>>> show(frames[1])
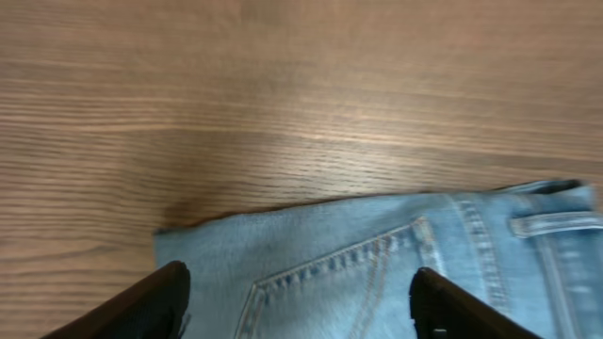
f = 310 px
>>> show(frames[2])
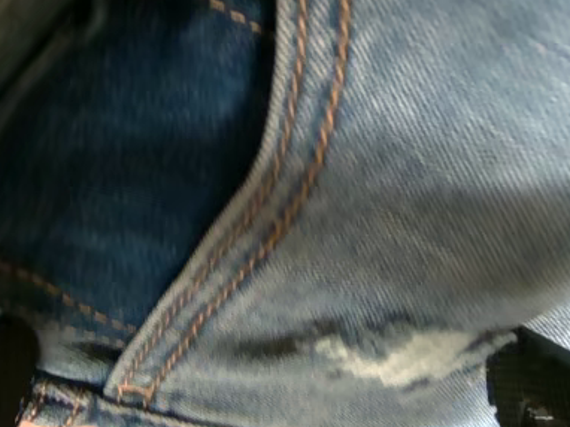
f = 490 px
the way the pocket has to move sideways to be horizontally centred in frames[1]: left.
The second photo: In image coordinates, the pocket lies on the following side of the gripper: left.
